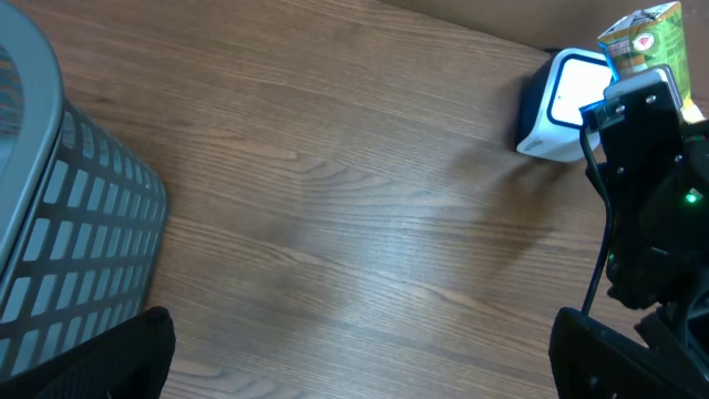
Need depth of the green packet from the camera.
Options: 0.50 metres | 0.29 metres
0.29 metres
Would you say the grey basket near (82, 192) is left or right of the gripper?
Options: left | right
left
The green packet — how much sideways and how much up or down to line up?
Options: left: 0.23 metres; down: 0.06 metres | left: 0.23 metres; up: 0.06 metres | right: 0.23 metres; up: 0.06 metres | right: 0.23 metres; down: 0.06 metres
right: 0.23 metres; up: 0.06 metres
